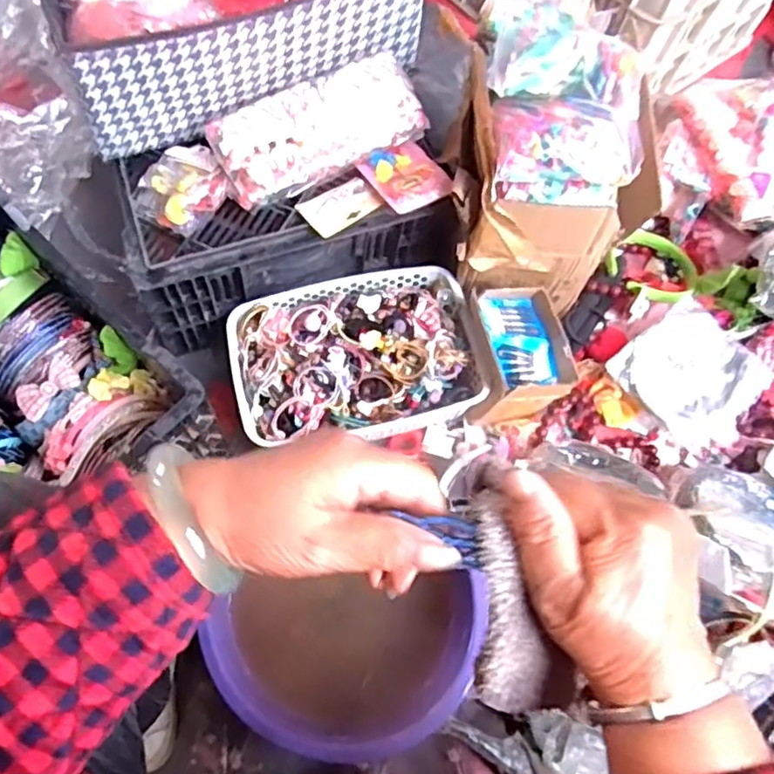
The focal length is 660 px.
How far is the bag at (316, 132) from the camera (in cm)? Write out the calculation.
Edges: (222, 170), (413, 90)
Actual size: about 23.2 cm
Size in the image = sqrt((413 - 222)^2 + (170 - 90)^2) = 207 px
Distance = focal length * actual size / size in the image = 660 * 23.2 / 207 = 74.0 cm
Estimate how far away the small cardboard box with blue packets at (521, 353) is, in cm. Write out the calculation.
Edges: (484, 290), (483, 417)
Actual size: about 15.4 cm
Size in the image = sqrt((484 - 483)^2 + (417 - 290)^2) = 127 px
Distance = focal length * actual size / size in the image = 660 * 15.4 / 127 = 80.0 cm
